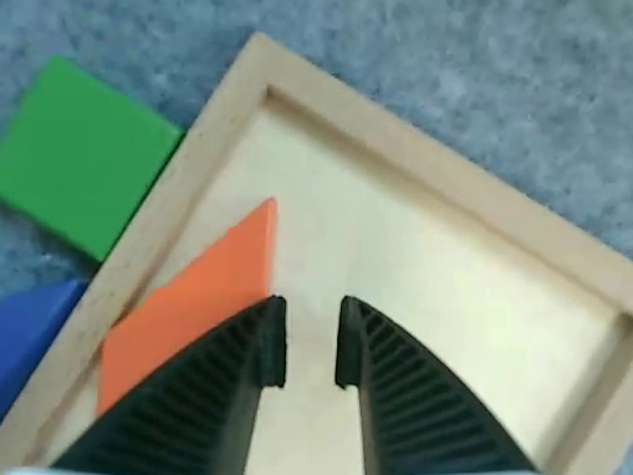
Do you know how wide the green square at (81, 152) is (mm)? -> 34 millimeters.
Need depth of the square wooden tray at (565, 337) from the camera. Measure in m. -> 0.133 meters.
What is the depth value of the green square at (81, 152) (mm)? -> 128 millimeters.
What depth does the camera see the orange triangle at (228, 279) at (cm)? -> 12.6 centimeters.
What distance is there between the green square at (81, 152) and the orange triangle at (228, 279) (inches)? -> 1.7 inches.
